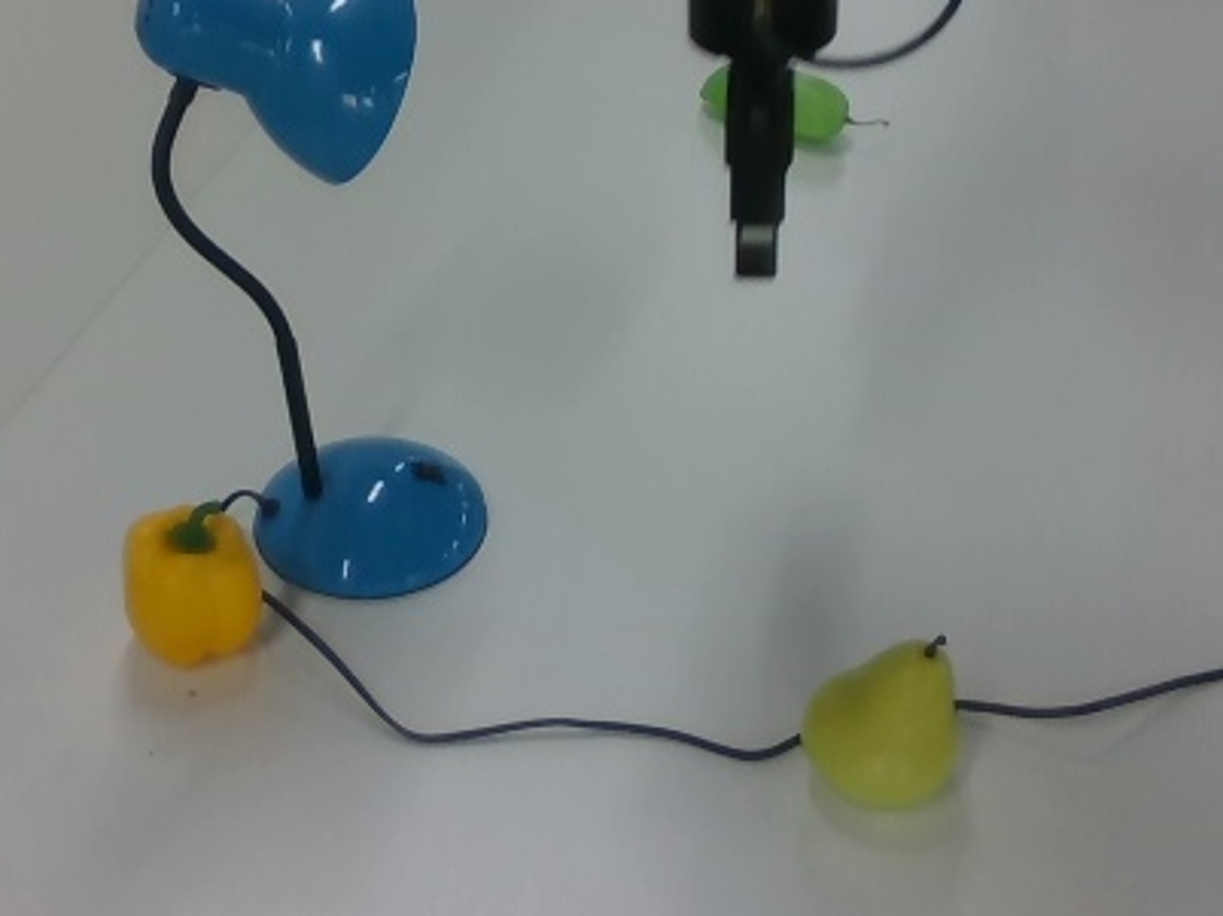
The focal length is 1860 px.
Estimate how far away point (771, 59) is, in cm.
90.6
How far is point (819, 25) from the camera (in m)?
0.906
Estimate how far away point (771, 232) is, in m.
0.949
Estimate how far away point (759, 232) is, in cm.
94.3
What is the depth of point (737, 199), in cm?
91.5
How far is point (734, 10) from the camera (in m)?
0.898
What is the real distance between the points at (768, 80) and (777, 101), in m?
0.012
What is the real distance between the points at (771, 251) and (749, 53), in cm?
10.7
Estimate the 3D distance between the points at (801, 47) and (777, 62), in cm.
1.4
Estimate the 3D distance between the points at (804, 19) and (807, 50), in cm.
1.7
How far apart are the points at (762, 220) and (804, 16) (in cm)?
10.0
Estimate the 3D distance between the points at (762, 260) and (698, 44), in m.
0.115
